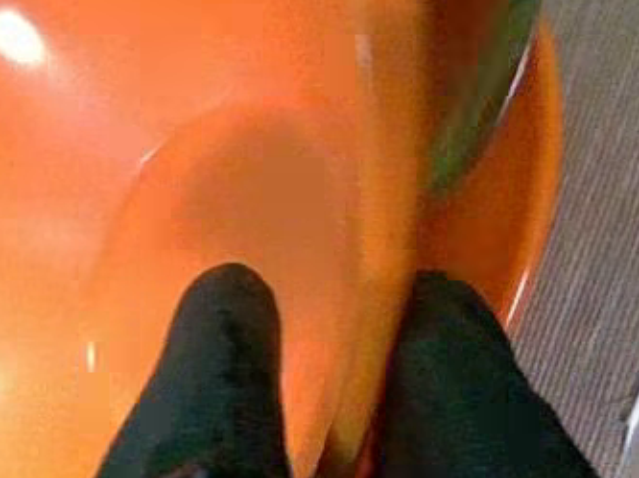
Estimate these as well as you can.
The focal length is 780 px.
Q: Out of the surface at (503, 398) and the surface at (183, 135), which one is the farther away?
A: The surface at (183, 135).
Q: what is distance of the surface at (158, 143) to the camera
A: 0.191 m.
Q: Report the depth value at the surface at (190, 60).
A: 0.178 m.
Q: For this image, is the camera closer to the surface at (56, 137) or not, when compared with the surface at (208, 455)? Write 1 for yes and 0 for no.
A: 0
